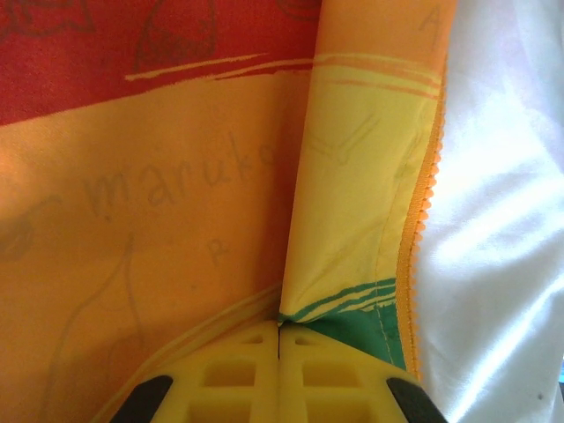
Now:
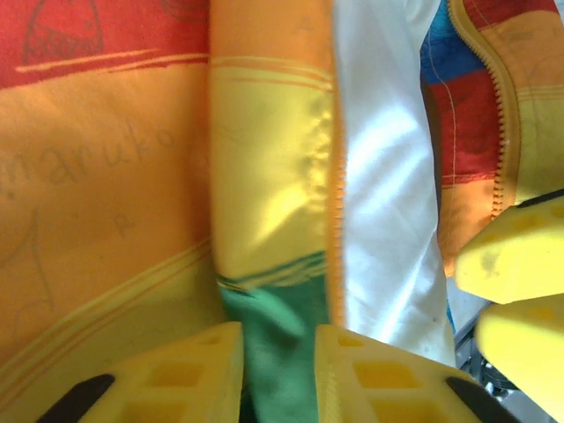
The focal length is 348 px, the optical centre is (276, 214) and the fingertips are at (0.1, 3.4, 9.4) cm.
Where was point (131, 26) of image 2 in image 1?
[245, 28]
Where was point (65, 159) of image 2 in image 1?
[165, 178]
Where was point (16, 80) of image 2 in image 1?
[123, 90]
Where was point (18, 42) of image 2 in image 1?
[131, 47]
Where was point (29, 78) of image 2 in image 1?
[136, 88]
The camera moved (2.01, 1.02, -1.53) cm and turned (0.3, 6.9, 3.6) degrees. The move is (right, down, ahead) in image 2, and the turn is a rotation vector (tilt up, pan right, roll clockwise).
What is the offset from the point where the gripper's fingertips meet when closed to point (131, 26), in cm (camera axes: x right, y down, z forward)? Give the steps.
In image 1: (245, 28)
Lens distortion: small
Without the rotation = (245, 28) rotated by (-0.3, -6.9, -3.6) degrees = (190, 30)
Shift in x = 190 − 131 = 59 px
Pixels from centre = 190 − 276 = -86 px
Depth = (focal length × move right − pixels from centre × move ahead) / shift = (348 × 2.01 − (-86) × (-1.53)) / 59 = (699.48 − 131.58) / 59 = 567.9 / 59 = 9.6 cm
Right of the camera = (x − centre x) × depth / focal length = (131 − 276) × 9.6 / 348 = -4.0 cm
Down from the camera = (y − centre y) × depth / focal length = (26 − 214) × 9.6 / 348 = -5.2 cm
Offset = (right, down, depth) − fingertips = (-4.0, -5.2, 9.6) − (0.1, 3.4, 9.4) = (-4.1, -8.6, 0.2) cm
Between the fingers? no
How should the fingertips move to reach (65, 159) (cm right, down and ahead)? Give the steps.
In image 1: (165, 178)
Lens distortion: small
Without the rotation = (165, 178) rotated by (-0.3, -6.9, -3.6) degrees = (115, 187)
Shift in x = 115 − 65 = 50 px
Pixels from centre = 115 − 276 = -161 px
Depth = (focal length × move right − pixels from centre × move ahead) / shift = (348 × 2.01 − (-161) × (-1.53)) / 50 = (699.48 − 246.33) / 50 = 453.15 / 50 = 9.1 cm
Right of the camera = (x − centre x) × depth / focal length = (65 − 276) × 9.1 / 348 = -5.5 cm
Down from the camera = (y − centre y) × depth / focal length = (159 − 214) × 9.1 / 348 = -1.4 cm
Offset = (right, down, depth) − fingertips = (-5.5, -1.4, 9.1) − (0.1, 3.4, 9.4) = (-5.6, -4.8, -0.3) cm
Between the fingers? no
